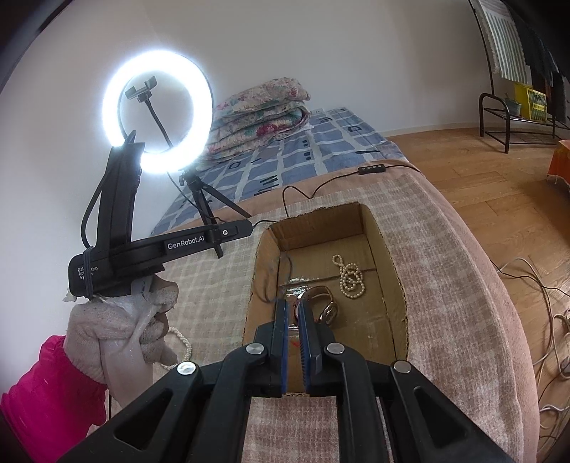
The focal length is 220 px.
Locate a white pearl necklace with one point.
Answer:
(351, 281)

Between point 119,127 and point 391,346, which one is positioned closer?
point 391,346

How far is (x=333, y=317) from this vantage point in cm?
26.4

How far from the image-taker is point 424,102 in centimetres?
115.5

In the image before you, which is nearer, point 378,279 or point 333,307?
point 333,307

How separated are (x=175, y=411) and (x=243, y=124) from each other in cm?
120.0

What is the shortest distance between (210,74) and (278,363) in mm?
1746

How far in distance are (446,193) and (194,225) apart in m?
1.059

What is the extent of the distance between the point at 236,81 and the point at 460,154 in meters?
1.572

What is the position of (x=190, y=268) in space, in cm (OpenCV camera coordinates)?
(-22.8, 4.8, 48.4)

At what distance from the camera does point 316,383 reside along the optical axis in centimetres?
6.1

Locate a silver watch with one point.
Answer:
[326,303]

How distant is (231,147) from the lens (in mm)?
1085

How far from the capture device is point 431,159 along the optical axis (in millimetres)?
1029

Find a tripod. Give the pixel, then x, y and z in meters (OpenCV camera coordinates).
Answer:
[202, 201], at (-0.185, -0.103, 0.453)

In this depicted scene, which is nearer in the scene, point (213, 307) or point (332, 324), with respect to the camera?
point (332, 324)

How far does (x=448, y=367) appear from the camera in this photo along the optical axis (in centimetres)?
17.1

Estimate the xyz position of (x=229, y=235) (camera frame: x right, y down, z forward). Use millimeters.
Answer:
(-54, -12, 204)

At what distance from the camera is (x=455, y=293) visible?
22.2 cm

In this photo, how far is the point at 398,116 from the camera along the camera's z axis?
128.9cm
